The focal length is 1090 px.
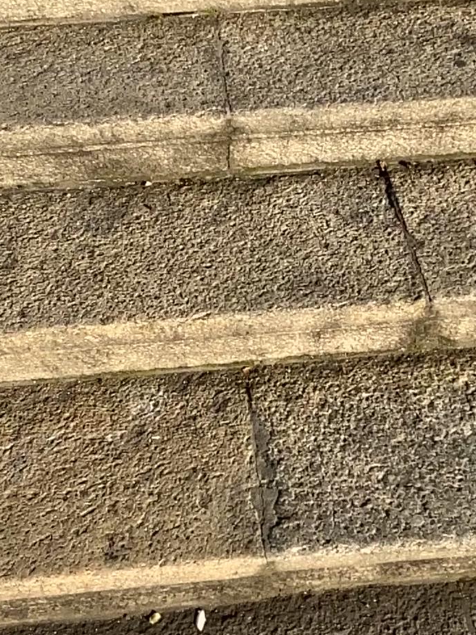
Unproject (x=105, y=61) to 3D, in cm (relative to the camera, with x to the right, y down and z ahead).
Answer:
(-22, -42, 177)

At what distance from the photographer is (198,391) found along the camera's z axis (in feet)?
5.22

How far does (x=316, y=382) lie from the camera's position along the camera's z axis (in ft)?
5.24

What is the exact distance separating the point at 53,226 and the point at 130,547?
53 centimetres

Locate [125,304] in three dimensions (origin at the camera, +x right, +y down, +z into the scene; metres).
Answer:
(-0.16, -0.02, 1.53)

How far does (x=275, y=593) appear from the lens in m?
1.47

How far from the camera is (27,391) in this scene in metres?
1.60

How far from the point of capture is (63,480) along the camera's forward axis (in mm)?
1466

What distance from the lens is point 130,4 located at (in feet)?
6.04

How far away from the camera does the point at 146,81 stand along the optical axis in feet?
5.64

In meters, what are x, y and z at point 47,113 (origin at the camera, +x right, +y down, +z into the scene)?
(-0.29, -0.31, 1.66)

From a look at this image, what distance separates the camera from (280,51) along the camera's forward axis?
1780 mm

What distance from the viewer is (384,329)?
1549 mm
